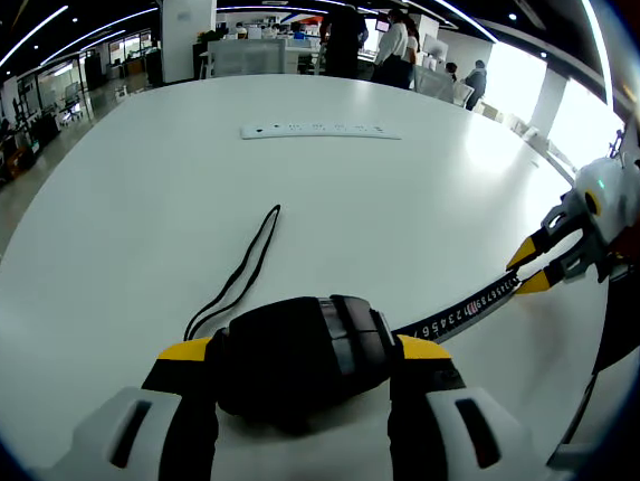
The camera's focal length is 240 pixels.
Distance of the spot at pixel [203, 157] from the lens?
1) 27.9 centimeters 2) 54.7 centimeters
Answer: 1
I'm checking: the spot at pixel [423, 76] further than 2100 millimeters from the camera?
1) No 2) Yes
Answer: 1
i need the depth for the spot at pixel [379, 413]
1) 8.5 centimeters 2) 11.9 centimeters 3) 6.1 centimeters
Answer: 2
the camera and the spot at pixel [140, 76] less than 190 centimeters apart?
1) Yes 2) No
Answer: 2
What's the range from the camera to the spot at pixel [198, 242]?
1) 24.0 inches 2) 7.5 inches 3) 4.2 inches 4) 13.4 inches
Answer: 2
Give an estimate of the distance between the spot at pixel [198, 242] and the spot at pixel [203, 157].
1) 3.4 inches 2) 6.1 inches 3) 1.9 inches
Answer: 2
